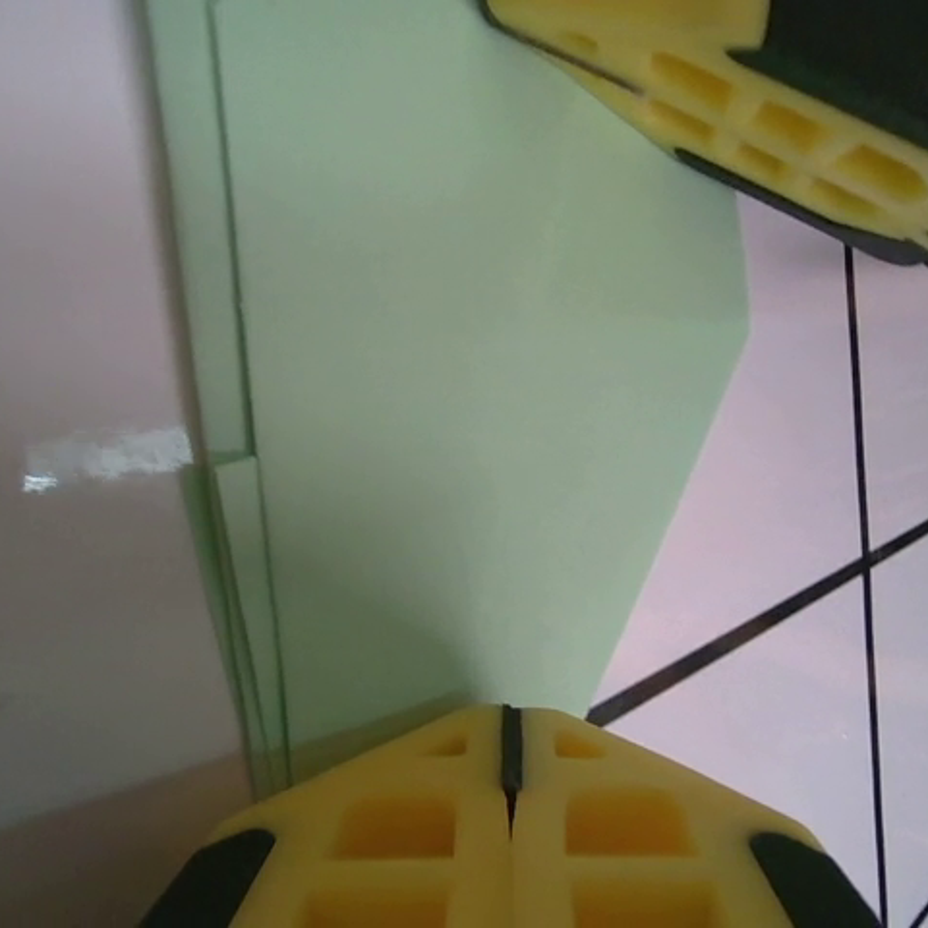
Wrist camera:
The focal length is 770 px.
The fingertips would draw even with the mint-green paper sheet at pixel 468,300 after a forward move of 26 millimeters.
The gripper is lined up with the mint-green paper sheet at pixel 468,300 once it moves 6 millimeters left and 49 millimeters up.
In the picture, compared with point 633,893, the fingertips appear higher.
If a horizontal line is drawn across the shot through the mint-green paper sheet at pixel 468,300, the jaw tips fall below it.
